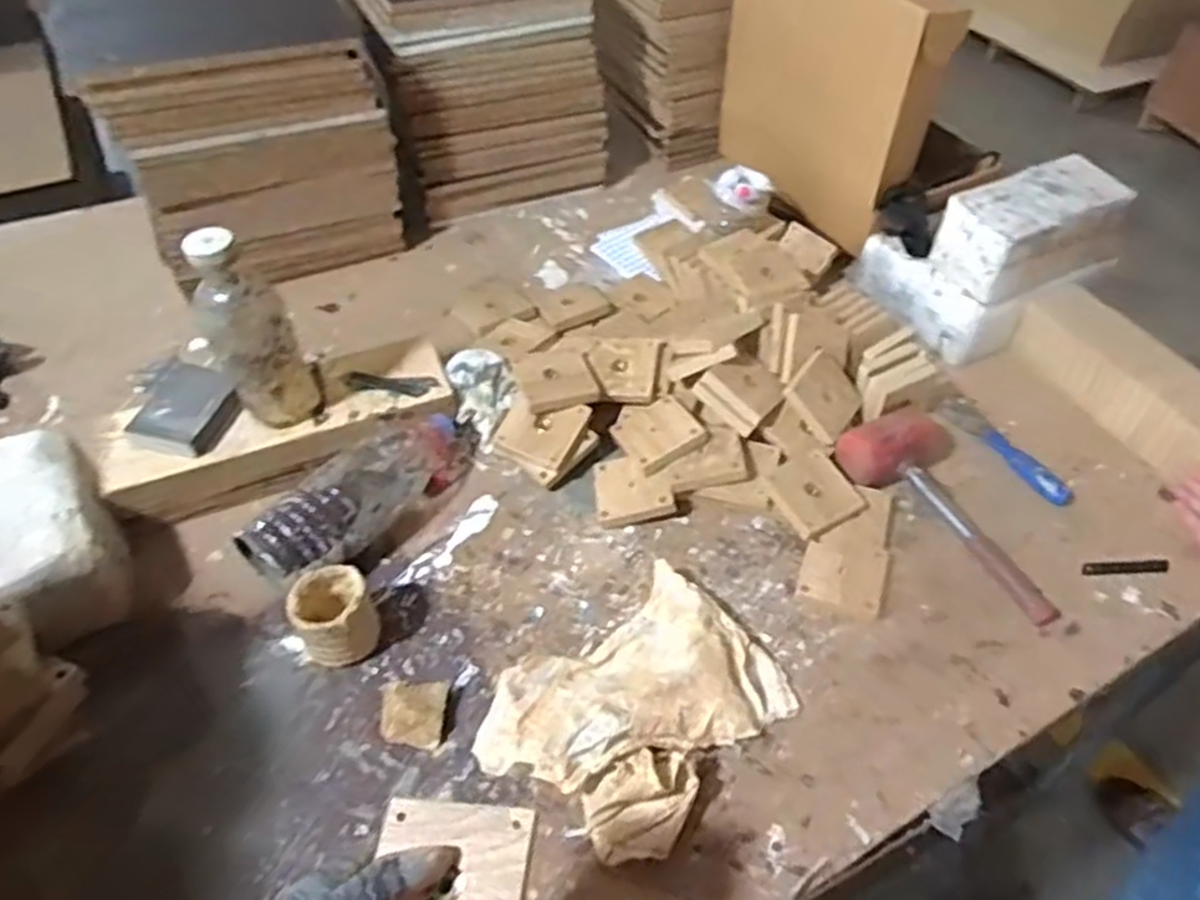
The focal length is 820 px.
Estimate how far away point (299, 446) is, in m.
0.843
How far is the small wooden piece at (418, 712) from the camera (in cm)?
70.3
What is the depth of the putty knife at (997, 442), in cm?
97.0
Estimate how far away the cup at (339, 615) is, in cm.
73.7
